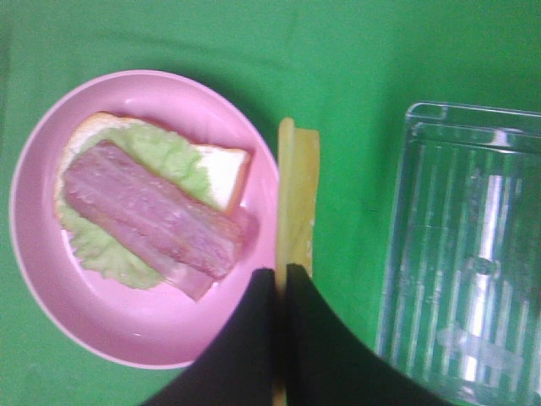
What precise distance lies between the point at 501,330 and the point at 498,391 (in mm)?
41

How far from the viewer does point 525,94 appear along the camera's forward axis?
0.28m

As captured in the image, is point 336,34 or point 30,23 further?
point 30,23

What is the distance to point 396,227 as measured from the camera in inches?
11.67

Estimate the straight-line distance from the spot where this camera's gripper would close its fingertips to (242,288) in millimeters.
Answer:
198

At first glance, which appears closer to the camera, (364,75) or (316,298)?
(316,298)

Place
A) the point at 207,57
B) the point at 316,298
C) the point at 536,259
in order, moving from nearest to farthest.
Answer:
the point at 316,298 < the point at 536,259 < the point at 207,57

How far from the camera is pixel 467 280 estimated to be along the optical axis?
29.0 centimetres

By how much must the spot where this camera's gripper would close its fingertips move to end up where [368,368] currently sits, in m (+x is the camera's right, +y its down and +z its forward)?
(0.016, -0.001, -0.050)

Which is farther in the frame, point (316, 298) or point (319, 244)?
point (319, 244)

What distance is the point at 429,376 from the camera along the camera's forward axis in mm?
294

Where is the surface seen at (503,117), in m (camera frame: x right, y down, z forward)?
(0.135, -0.040, 0.247)

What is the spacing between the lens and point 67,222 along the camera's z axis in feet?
1.02

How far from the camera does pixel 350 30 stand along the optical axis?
301 millimetres

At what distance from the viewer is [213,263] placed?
0.943 ft

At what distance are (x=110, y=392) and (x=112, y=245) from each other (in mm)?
127

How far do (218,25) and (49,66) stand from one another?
14.1 cm

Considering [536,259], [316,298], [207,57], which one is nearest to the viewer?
[316,298]

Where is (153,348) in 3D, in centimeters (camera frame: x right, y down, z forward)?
(-8.5, 11.7, 31.0)

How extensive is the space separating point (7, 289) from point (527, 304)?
394mm

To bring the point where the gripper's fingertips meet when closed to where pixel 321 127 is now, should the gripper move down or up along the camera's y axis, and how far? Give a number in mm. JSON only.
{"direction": "up", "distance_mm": 75}

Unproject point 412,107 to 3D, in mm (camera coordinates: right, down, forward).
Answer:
(86, -48, 255)

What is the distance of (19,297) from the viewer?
35.1cm

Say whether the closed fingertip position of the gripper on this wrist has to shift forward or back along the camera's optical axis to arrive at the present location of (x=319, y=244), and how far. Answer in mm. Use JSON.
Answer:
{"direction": "forward", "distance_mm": 187}

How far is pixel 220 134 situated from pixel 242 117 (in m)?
0.03

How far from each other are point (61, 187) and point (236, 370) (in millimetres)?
282

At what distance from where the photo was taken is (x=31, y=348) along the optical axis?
35.1 cm
